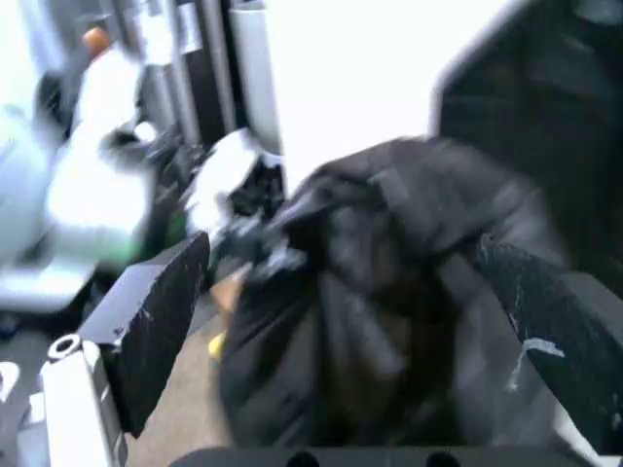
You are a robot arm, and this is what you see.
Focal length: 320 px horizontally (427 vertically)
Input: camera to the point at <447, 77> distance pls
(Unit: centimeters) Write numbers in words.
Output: thirty-nine centimetres
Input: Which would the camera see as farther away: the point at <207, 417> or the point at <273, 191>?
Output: the point at <273, 191>
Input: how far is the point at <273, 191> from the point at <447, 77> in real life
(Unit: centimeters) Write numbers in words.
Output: seventy-three centimetres
